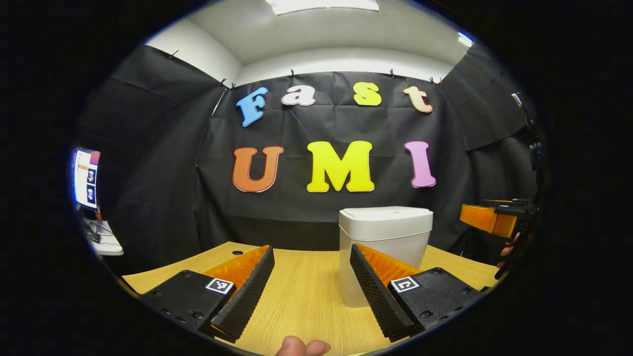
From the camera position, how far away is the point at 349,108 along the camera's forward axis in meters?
0.85

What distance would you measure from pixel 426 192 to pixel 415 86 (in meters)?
0.92

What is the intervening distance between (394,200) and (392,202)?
1.4 centimetres

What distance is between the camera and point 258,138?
867mm

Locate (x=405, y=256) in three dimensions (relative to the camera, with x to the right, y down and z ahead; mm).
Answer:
(185, 173, 247)

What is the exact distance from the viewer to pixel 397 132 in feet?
2.64

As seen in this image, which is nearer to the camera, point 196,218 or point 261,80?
point 196,218

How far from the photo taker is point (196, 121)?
0.74m

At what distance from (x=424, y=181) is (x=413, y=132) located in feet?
1.14

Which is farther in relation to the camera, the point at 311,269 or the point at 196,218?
the point at 196,218

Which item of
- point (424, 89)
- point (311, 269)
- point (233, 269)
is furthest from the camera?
point (424, 89)

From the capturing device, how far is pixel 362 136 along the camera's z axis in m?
0.82

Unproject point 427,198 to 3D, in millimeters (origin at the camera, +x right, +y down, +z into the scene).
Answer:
(618, 102, 700)

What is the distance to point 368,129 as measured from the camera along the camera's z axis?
829mm

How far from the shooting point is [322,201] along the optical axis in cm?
76.0

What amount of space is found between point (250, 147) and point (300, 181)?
39.0 cm

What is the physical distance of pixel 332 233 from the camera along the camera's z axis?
70.2 cm

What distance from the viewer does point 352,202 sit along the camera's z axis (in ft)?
2.50

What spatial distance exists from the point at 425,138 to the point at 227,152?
1203mm

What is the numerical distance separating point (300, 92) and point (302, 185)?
2.345 feet

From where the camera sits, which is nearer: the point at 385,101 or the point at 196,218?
the point at 196,218

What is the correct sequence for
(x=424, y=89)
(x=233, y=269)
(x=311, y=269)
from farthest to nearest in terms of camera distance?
(x=424, y=89)
(x=311, y=269)
(x=233, y=269)

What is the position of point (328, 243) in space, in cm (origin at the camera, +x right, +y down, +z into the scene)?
(6.7, 32.9, 69.3)
